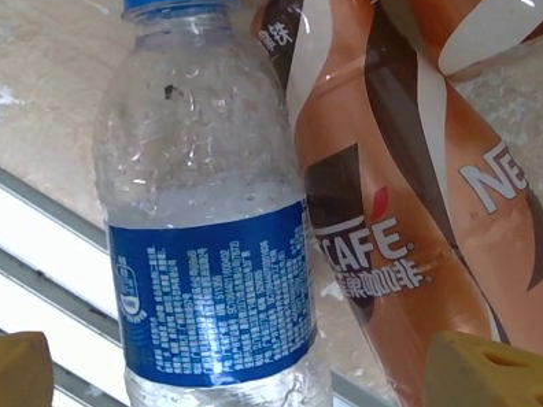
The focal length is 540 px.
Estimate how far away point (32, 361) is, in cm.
8.6
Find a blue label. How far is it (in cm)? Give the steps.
Pixel: (215, 303)
Edges: (119, 312), (308, 287)
Size in the image = √((308 − 119)² + (312 − 287)²) = 191 px
Physical size ≈ 5.0 cm
Depth = focal length × physical size / size in the image = 540 × 5.0 / 191 = 14.1 cm
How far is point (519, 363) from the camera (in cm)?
7.8
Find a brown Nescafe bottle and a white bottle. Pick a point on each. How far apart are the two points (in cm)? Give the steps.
Brown Nescafe bottle: at (438, 240), depth ≈ 12.6 cm
White bottle: at (200, 187), depth ≈ 12.8 cm
Gap across the image ≈ 5.7 cm
Depth gap = 12.8 − 12.6 = 0.2 cm
Distance = √(gap across the image² + depth gap²) = √(5.7² + 0.2²) = 5.7 cm
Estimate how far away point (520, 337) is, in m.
0.12
